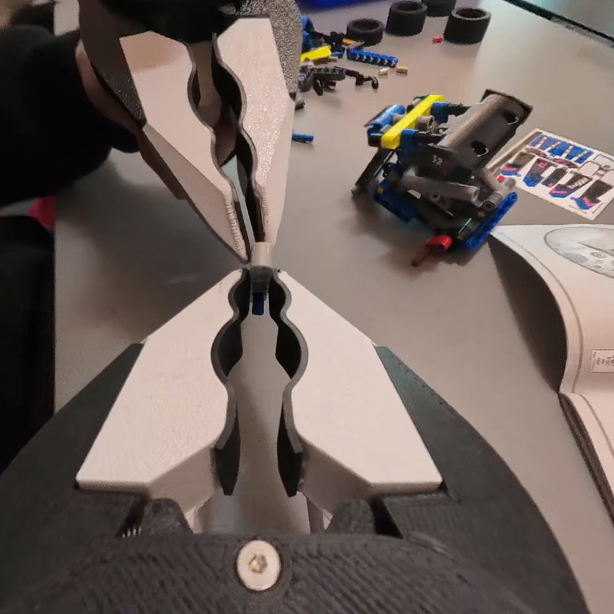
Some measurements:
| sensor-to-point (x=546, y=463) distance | 18.0 centimetres |
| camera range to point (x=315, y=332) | 10.0 centimetres |
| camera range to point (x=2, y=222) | 23.4 centimetres |
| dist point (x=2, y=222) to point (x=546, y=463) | 34.8 centimetres |
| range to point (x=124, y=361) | 8.4 centimetres |
